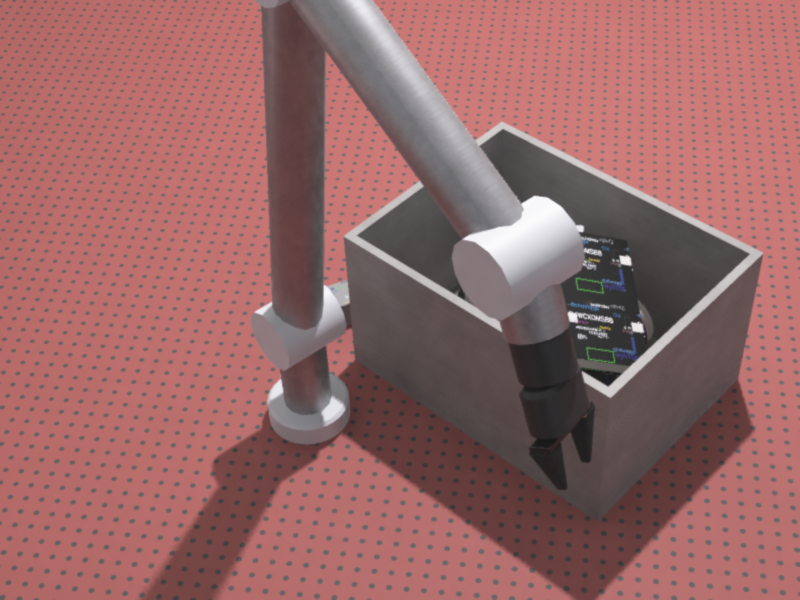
1. Please report the distance between the lens and the spot at pixel (401, 361).
Options: 6 feet | 4 feet
6 feet
2. From where this photo was taken, how far away is the spot at pixel (452, 290)?
Options: 4 feet | 3 feet | 9 feet | 6 feet
6 feet
3. If I'm looking through this camera, how far away is the spot at pixel (575, 341)?
Options: 9 feet | 16 feet | 5 feet
5 feet
4. Distance of the spot at pixel (315, 563) from the lens?
Options: 10 feet | 3 feet | 5 feet | 1 foot
5 feet
5. Straight-line distance, the spot at pixel (412, 582) to the spot at pixel (575, 341)? Round it.
1 foot
6. What depth would a depth sensor at the camera report for the spot at pixel (569, 491)?
Options: 10 feet | 5 feet
5 feet
